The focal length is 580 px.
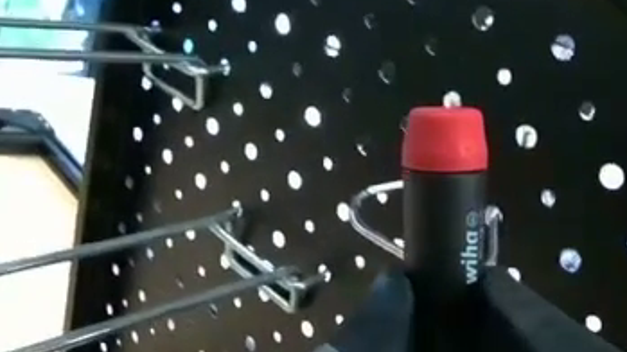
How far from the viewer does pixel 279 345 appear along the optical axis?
23.5cm

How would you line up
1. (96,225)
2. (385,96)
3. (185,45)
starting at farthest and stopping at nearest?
(96,225) > (185,45) > (385,96)

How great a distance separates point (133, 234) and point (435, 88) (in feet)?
0.55

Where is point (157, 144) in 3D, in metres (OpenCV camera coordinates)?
(-0.069, -0.014, 0.272)

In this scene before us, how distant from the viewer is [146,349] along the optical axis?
0.30 metres

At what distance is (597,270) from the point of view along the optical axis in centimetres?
14.6

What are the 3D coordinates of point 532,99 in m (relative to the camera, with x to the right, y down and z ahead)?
(0.061, -0.021, 0.154)

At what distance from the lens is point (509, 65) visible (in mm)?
158

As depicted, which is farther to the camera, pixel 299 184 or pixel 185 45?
pixel 185 45

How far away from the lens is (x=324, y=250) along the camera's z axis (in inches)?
8.38

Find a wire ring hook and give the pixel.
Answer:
(372, 211)

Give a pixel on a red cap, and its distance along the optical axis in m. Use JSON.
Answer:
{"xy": [442, 139], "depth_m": 0.095}

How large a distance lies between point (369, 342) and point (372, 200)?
123mm

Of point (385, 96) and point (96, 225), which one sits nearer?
point (385, 96)

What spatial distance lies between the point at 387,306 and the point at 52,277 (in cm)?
44.7

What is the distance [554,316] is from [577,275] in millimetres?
82

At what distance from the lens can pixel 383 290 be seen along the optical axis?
0.09 meters

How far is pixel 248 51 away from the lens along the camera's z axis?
0.747 ft

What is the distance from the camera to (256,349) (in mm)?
244
